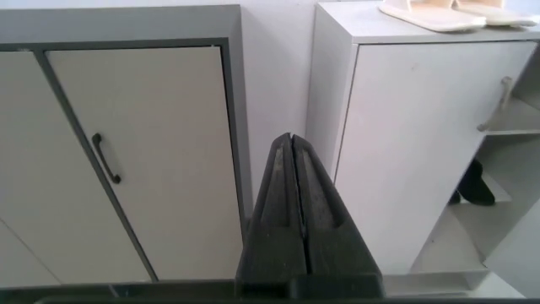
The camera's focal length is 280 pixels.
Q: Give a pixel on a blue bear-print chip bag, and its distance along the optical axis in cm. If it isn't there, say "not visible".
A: not visible
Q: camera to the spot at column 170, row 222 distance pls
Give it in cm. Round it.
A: Roughly 60 cm.
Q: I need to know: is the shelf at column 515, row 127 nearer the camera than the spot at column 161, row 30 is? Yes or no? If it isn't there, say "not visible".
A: no
